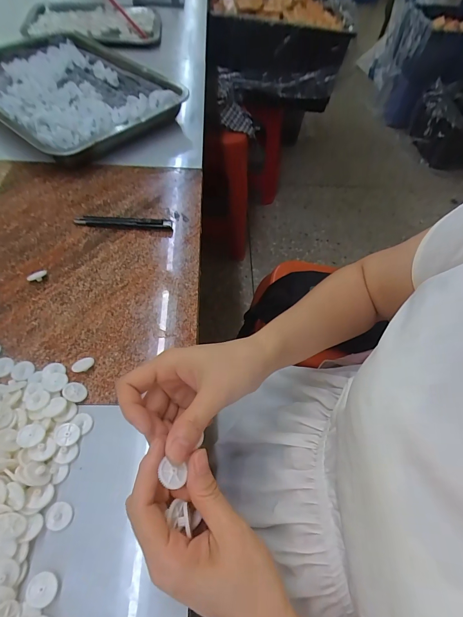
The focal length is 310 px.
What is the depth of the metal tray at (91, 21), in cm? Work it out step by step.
Opposite edges: (27, 14), (161, 32)
Real span ~ 32.4 cm
Span in the image = sqrt((161 - 27)**2 + (32 - 14)**2) = 135 px
Depth = focal length * real span / span in the image = 310 * 32.4 / 135 = 74.4 cm
